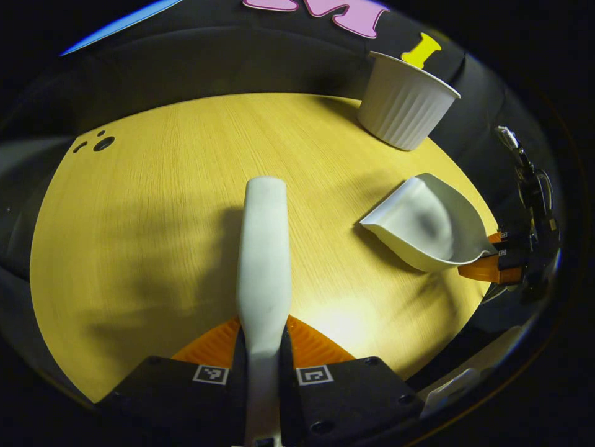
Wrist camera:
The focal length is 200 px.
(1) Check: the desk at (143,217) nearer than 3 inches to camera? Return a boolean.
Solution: False
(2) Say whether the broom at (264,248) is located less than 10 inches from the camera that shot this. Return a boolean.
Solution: True
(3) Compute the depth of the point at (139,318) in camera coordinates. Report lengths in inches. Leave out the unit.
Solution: 5.0
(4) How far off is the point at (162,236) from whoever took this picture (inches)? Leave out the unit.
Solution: 7.0
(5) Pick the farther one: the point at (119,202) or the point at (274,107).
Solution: point at (274,107)
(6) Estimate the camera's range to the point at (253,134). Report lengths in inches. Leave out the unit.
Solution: 11.5
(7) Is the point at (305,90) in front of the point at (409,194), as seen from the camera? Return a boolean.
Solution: False
